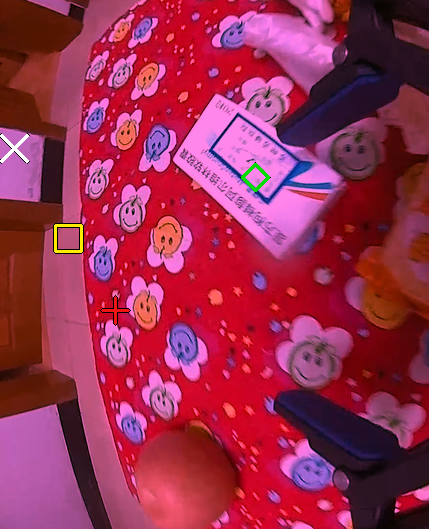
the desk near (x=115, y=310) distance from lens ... 234mm
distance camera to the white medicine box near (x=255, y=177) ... 142mm
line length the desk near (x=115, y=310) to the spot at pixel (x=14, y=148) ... 1340mm
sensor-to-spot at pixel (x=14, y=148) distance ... 1086mm
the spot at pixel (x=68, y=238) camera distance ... 1286mm
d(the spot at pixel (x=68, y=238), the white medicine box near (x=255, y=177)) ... 1349mm
